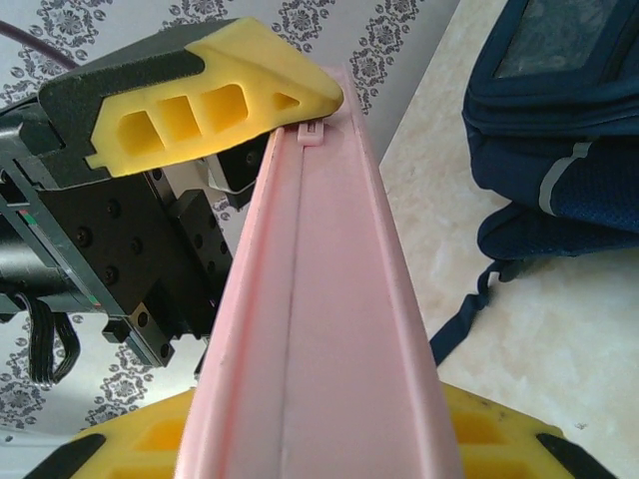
which is nearer, the spot at (x=505, y=308) or the spot at (x=328, y=242)
Answer:
When the spot at (x=505, y=308) and the spot at (x=328, y=242) are compared by distance to the camera, the closer is the spot at (x=328, y=242).
What's the range from the camera to the spot at (x=106, y=178)?
Answer:
The spot at (x=106, y=178) is at a depth of 10.4 centimeters.
Camera distance of the spot at (x=555, y=213)?
Answer:
Measured from the camera, the spot at (x=555, y=213) is 24.3 centimeters away.
how far away is the spot at (x=147, y=419) from the camera in this shot
Answer:
From the look of it, the spot at (x=147, y=419) is 6.8 centimeters from the camera.
Depth reading at the spot at (x=350, y=270)?
Answer:
The spot at (x=350, y=270) sits 7.2 centimeters from the camera.
Distance from the spot at (x=350, y=270) to the spot at (x=147, y=419)?
Answer:
As the crow flies, the spot at (x=147, y=419) to the spot at (x=350, y=270) is 4.5 centimeters.
What's the distance from my viewpoint to the spot at (x=600, y=31)?
Answer:
The photo places the spot at (x=600, y=31) at a depth of 23.0 centimeters.
